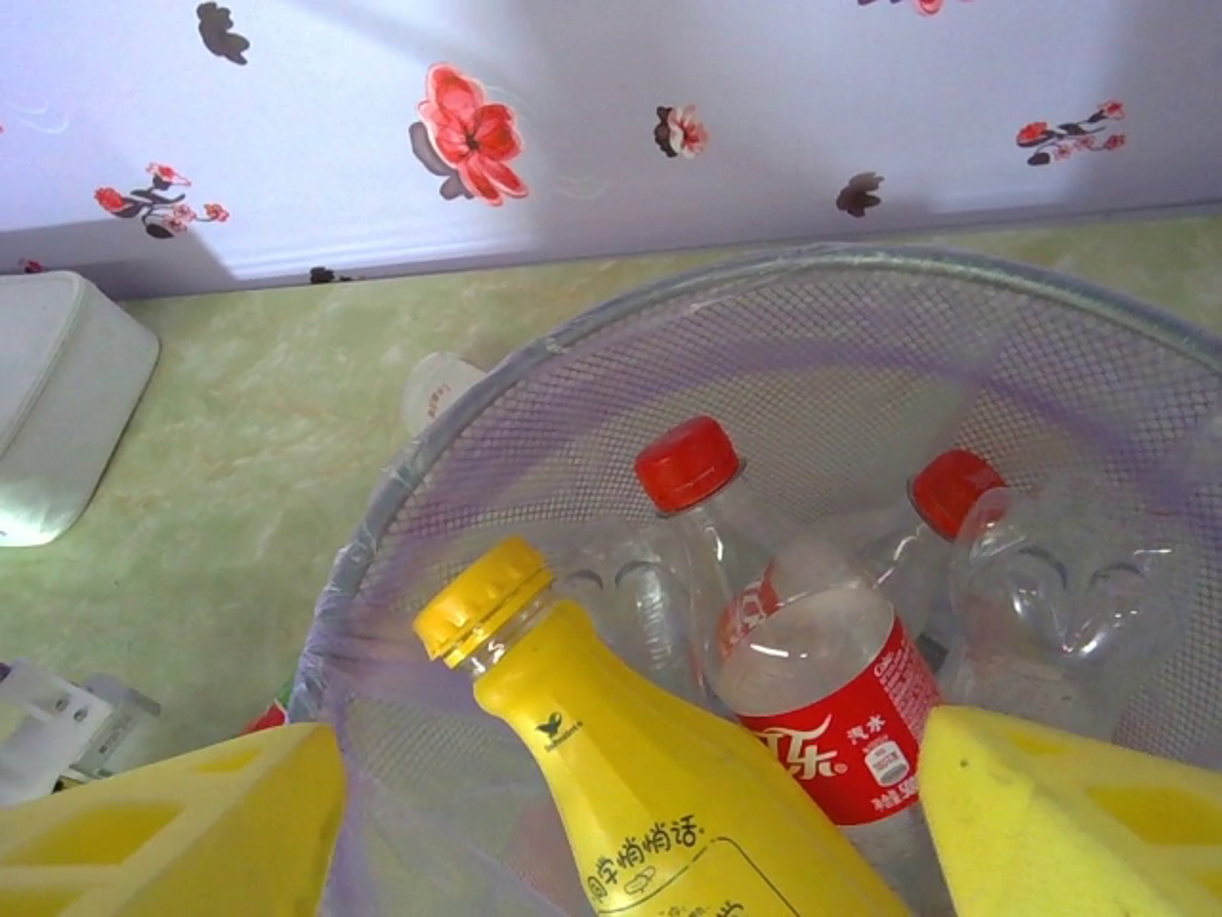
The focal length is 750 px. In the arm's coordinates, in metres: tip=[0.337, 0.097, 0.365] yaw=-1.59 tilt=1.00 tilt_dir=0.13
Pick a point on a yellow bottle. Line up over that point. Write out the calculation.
Yellow bottle: pixel (650, 765)
Going straight down, the gripper lands at: (735, 831)
Error right in the image ≈ -0.020 m
Error up in the image ≈ 0.016 m
Image right, in the arm's axes = (cos(yaw), sin(yaw)) = (cos(-1.59), sin(-1.59)) = (-0.019, -1.000)
Image up, in the arm's axes = (-sin(yaw), cos(yaw)) = (1.000, -0.019)
Move = error right * image right + error up * image up = -0.020 * (-0.019, -1.000) + 0.016 * (1.000, -0.019) = (0.016, 0.020) m
New position = tip + move = (0.337, 0.097) + (0.016, 0.020) = (0.353, 0.117) m
Distance to move = sqrt(0.016^2 + 0.020^2) = 0.026 m
Lined up already (within 0.02 m)? 0.026 >= 0.02, so no
